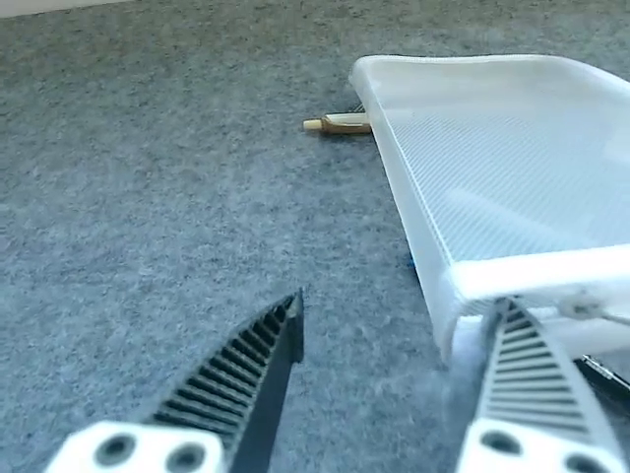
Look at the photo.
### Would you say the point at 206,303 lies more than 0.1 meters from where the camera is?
yes

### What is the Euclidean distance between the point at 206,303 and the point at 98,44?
0.273 meters

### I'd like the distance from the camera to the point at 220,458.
0.073 meters

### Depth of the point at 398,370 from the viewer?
0.207 meters

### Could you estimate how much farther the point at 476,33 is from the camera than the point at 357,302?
0.142 meters

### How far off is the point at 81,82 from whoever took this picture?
0.345 meters

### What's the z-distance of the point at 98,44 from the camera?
0.374 meters

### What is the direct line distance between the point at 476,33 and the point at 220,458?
0.389 meters

